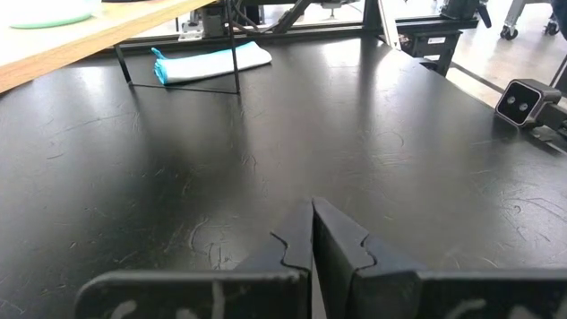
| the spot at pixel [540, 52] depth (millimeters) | 2651 |
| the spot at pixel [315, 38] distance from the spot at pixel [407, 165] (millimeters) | 464 |
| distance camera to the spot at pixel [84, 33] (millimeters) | 197 |
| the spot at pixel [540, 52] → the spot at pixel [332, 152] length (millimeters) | 3441 |
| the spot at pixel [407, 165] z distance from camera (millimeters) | 292 |
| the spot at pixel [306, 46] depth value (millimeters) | 614 |
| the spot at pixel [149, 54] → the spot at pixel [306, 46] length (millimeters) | 330 |
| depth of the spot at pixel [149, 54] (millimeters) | 605 |
